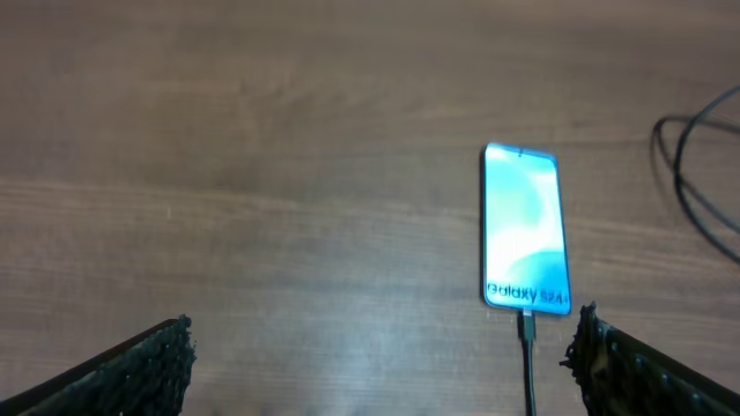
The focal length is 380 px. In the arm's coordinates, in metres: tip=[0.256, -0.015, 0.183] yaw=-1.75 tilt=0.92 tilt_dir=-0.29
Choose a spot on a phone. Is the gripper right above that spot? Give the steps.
Phone: at (523, 232)
Where the gripper would land: (327, 374)
Offset right in the image ≈ 0.165 m
Offset up in the image ≈ 0.117 m
Image right, in the arm's axes = (cos(yaw), sin(yaw)) = (cos(-1.75), sin(-1.75)) = (-0.178, -0.984)
Image up, in the arm's axes = (-sin(yaw), cos(yaw)) = (0.984, -0.178)
Move = offset right × image right + offset up × image up = 0.165 × (-0.178, -0.984) + 0.117 × (0.984, -0.178) = (0.086, -0.183) m
Goal = tip + move = (0.256, -0.015) + (0.086, -0.183) = (0.342, -0.198) m
Length of the move = √(0.086² + (-0.183)²) = 0.202 m
Lined up (within 0.02 m)? 0.202 ≥ 0.02, so no
